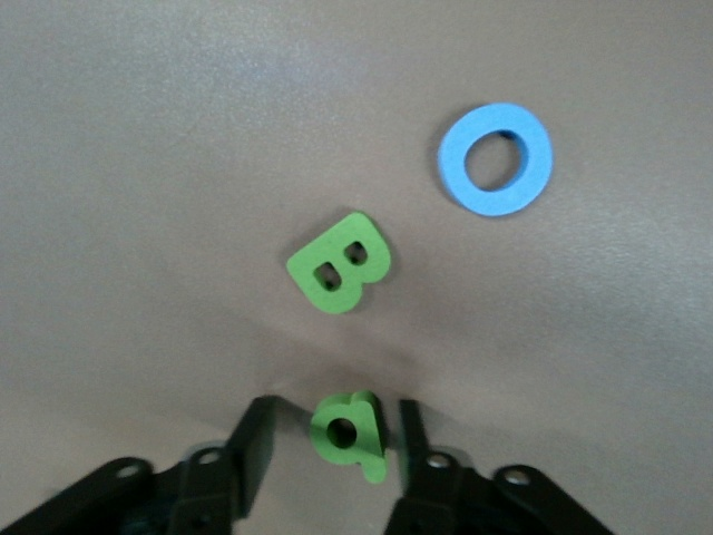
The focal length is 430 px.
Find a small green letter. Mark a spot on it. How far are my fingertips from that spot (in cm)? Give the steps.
Where the fingertips would meet: pixel (332, 435), depth ≈ 16.4 cm
Small green letter: pixel (350, 256), depth ≈ 14.4 cm
Forward = object depth - fingertip depth = 14.4 - 16.4 = -2.0 cm
Right of the fingertips ≈ 0.7 cm
Down from the fingertips ≈ -6.7 cm
Distance = sqrt(forward^2 + right^2 + down^2) = sqrt((-2.0)^2 + 0.7^2 + (-6.7)^2) = 7.0 cm
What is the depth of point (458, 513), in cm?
10.4
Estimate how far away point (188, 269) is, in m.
0.150
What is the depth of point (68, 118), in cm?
14.2
